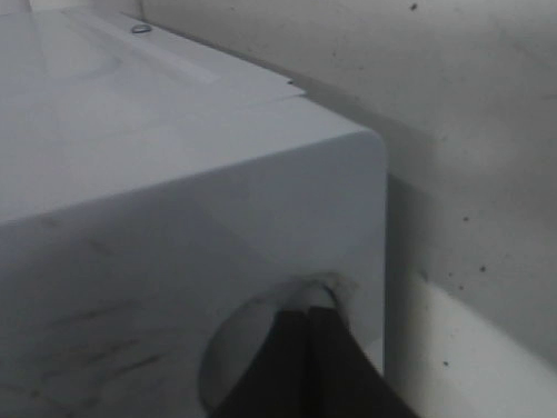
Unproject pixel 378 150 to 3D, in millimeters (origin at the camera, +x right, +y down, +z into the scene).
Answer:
(20, -12, 113)

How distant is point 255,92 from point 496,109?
0.192ft

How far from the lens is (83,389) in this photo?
0.325 feet

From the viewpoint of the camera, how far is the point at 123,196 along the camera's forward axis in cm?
9.1

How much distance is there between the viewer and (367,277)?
0.404ft

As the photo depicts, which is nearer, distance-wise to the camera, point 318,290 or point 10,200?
point 10,200

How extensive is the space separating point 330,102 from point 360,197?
0.183 ft

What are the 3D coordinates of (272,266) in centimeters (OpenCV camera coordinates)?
(-0.1, 1.1, 10.9)

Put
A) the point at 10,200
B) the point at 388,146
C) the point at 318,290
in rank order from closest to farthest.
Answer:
1. the point at 10,200
2. the point at 318,290
3. the point at 388,146

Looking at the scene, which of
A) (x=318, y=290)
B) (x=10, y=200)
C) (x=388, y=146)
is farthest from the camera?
(x=388, y=146)

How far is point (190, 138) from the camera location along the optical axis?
11.1 cm

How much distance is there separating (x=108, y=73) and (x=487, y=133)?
10.9 cm

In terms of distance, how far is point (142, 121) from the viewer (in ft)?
0.399

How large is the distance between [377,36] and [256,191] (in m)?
0.059

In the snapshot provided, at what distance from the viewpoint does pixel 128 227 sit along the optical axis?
0.093 metres

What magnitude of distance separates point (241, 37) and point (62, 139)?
0.112 metres

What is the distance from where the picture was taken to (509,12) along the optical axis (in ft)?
0.326

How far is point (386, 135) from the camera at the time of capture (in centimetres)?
14.1

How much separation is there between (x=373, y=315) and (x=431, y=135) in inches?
1.72

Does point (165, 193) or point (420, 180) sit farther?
point (420, 180)

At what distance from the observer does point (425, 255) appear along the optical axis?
0.139 m

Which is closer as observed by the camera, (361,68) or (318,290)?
(318,290)

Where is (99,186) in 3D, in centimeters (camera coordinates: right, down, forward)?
(-2.9, -0.4, 9.3)
